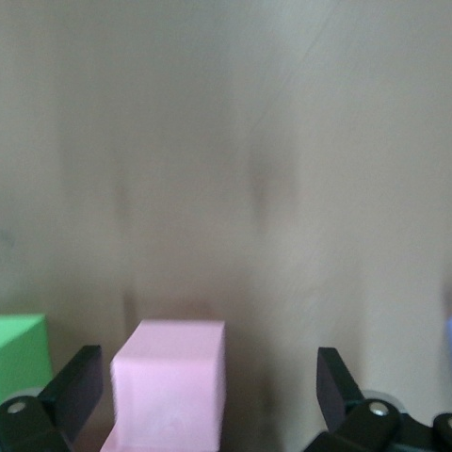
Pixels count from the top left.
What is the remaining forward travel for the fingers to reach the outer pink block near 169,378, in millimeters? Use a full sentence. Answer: The forward distance from the fingertips along the approach axis to the outer pink block near 169,378 is 50 mm.
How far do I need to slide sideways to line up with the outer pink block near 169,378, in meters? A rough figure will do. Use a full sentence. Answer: Taken left-right from the claw, the outer pink block near 169,378 is located 0.03 m left.
